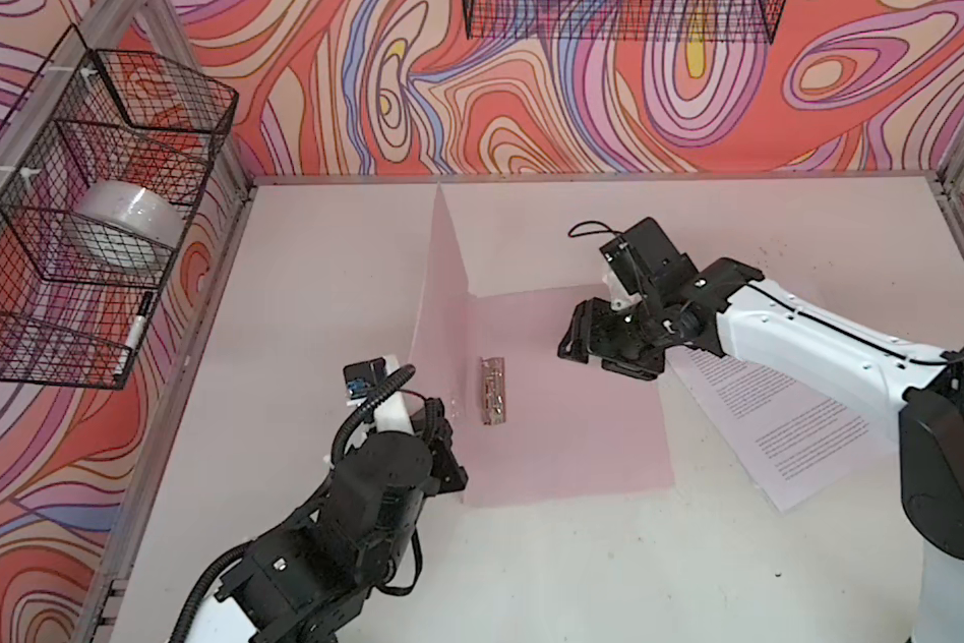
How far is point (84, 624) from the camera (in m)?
0.84
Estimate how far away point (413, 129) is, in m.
1.21
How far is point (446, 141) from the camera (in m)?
1.22
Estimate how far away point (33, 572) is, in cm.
77.4
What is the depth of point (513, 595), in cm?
82.0
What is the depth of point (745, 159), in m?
1.25
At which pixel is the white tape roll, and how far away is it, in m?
(118, 221), 0.721 m
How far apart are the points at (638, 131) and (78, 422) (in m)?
0.87
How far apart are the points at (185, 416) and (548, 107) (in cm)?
67.7
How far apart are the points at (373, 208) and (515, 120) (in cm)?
28.6
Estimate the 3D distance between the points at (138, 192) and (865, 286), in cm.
94.9
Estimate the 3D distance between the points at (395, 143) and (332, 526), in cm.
76.4
